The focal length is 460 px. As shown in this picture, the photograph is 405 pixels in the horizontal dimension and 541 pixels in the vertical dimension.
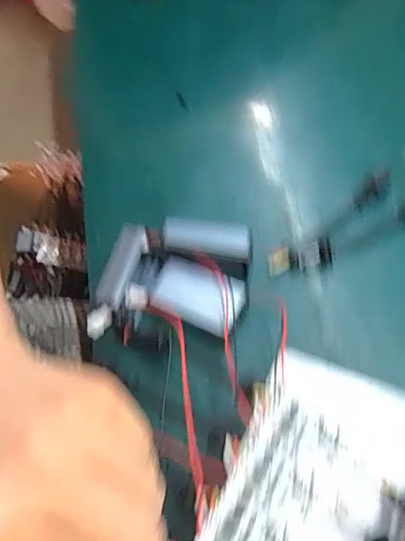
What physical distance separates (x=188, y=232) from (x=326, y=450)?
139mm

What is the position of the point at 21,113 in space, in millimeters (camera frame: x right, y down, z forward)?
(-610, -528, 1644)

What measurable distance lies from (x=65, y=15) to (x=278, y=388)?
1579 millimetres

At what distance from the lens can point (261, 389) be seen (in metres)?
0.207

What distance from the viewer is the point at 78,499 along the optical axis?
0.134 meters

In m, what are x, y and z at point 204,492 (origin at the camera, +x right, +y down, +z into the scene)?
(0.001, 0.094, 0.190)

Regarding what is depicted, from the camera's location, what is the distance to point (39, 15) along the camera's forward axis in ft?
4.963

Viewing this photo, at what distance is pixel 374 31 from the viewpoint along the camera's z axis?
1.506 feet

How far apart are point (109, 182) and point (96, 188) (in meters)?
0.022

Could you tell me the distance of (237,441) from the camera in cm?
19.6

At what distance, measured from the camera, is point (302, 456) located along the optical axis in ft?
0.625

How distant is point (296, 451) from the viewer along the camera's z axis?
19.2 cm

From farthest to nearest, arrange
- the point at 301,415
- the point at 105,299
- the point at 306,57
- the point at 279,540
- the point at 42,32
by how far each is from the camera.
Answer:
the point at 42,32 → the point at 306,57 → the point at 105,299 → the point at 301,415 → the point at 279,540

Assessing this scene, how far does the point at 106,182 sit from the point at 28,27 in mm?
1103

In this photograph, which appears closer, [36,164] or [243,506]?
[243,506]

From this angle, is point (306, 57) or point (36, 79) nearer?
point (306, 57)

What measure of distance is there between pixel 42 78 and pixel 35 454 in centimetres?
164.8

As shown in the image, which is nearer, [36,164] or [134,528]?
[134,528]

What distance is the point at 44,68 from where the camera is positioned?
154.9 cm

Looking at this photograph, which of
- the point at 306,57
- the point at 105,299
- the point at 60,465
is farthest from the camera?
the point at 306,57

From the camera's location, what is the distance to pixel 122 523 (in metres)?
0.141

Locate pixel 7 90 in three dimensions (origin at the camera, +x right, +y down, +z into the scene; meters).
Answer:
(-0.654, -0.600, 1.638)

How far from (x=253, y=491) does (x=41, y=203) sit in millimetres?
931
